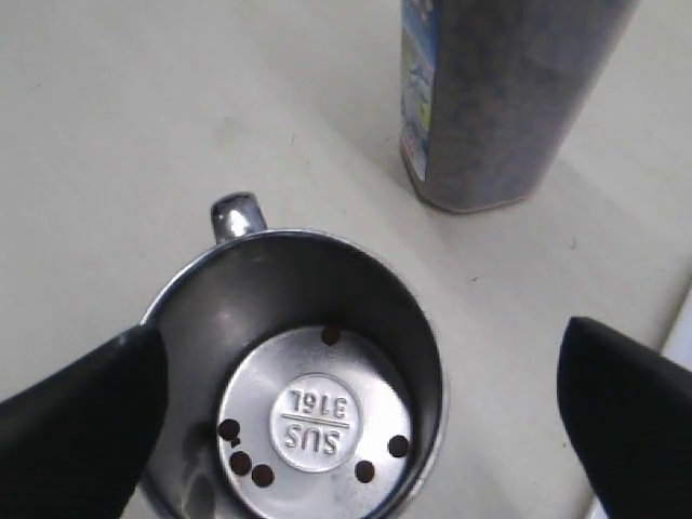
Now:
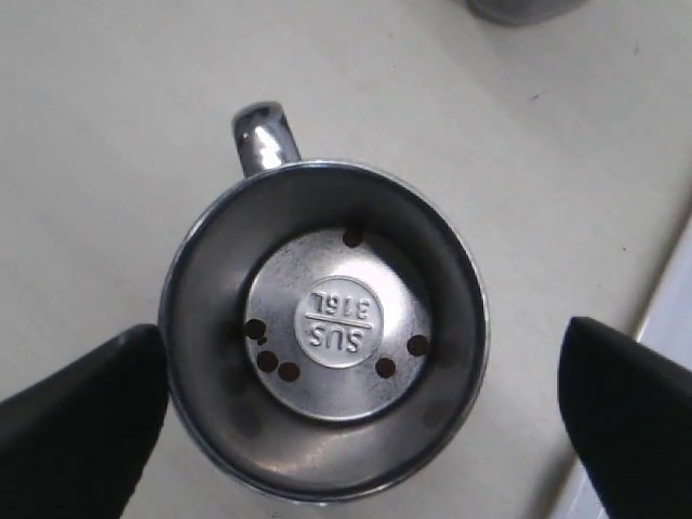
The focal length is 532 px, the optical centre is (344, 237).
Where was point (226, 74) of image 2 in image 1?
[190, 232]
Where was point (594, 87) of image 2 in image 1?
[532, 276]
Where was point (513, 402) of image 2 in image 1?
out of view
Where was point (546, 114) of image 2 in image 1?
[485, 296]
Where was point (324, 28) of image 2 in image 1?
[286, 202]
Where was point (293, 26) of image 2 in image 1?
[259, 198]
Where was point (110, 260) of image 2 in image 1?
hidden
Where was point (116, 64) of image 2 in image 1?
[94, 216]
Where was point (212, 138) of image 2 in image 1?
[163, 288]
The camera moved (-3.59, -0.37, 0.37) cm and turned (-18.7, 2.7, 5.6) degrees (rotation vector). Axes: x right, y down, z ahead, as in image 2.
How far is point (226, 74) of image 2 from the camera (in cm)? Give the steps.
Same point in image 1: (190, 232)
Lens distortion: small
Corrected for the turn = (190, 232) rotated by (18.7, -2.7, -5.6) degrees = (144, 68)
Parallax in x = 144 - 226 = -82 px
Pixels from centre = 144 - 344 = -200 px
Depth = (focal length × move right - pixels from centre × move ahead) / parallax = (532 × (-3.59) - (-200) × 0.37) / (-82) = (-1909.88 - (-74)) / (-82) = -1835.88 / (-82) = 22.4 cm
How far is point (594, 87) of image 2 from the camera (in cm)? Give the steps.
Same point in image 1: (532, 276)
Lens distortion: small
Corrected for the turn = (532, 276) rotated by (18.7, -2.7, -5.6) degrees = (504, 82)
Parallax in x = 504 - 594 = -90 px
Pixels from centre = 504 - 344 = 160 px
Depth = (focal length × move right - pixels from centre × move ahead) / parallax = (532 × (-3.59) - 160 × 0.37) / (-90) = (-1909.88 - 59.2) / (-90) = -1969.08 / (-90) = 21.9 cm
